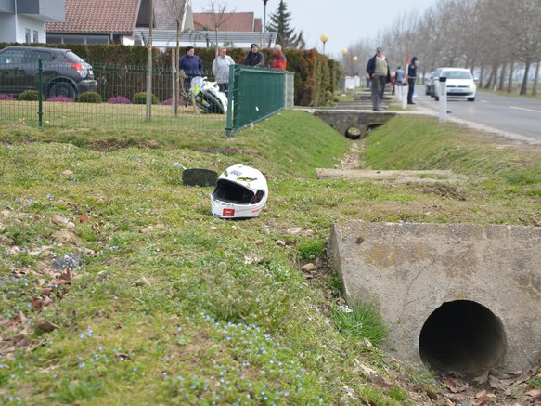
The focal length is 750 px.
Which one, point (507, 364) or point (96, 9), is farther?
point (96, 9)

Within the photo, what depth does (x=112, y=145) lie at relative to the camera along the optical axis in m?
12.9

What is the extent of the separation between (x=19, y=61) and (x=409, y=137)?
458 inches

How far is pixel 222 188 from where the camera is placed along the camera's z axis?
8.43 meters

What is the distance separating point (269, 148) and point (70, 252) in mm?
7899

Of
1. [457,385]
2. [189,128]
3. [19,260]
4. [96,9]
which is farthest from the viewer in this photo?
[96,9]

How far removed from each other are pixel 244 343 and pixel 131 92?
47.5 feet

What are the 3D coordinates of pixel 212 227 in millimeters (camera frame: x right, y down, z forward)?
(-590, 243, 7565)

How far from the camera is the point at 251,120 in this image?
17058mm

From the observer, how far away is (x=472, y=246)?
25.1 feet

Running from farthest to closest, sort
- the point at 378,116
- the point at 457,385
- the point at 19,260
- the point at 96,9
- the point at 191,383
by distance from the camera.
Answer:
the point at 96,9, the point at 378,116, the point at 457,385, the point at 19,260, the point at 191,383

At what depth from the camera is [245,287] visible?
5685 mm

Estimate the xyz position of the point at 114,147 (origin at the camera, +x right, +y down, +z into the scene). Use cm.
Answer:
(-266, -95, 1275)

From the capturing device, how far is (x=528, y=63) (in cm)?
6158

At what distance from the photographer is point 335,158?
1870cm

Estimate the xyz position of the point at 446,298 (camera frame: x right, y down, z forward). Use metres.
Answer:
(1.76, 0.95, 7.51)

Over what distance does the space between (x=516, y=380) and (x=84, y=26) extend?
4818 centimetres

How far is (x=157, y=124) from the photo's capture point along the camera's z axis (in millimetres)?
15370

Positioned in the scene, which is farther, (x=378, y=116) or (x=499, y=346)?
(x=378, y=116)

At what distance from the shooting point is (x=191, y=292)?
17.5 feet

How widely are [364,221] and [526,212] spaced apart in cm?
217

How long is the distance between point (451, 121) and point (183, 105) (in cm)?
765

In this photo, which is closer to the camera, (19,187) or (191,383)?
(191,383)
